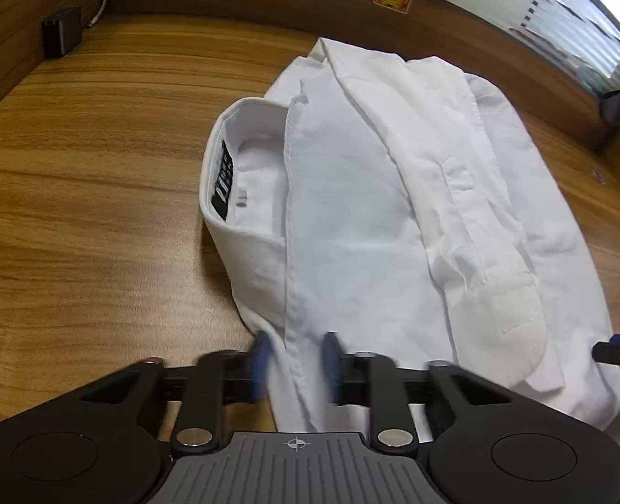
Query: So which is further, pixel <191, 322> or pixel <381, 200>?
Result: pixel <381, 200>
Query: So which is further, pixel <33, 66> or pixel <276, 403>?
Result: pixel <33, 66>
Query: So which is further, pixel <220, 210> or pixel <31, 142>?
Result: pixel <31, 142>
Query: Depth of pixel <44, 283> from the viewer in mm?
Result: around 139 mm
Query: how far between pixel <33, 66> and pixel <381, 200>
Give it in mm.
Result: around 369 mm
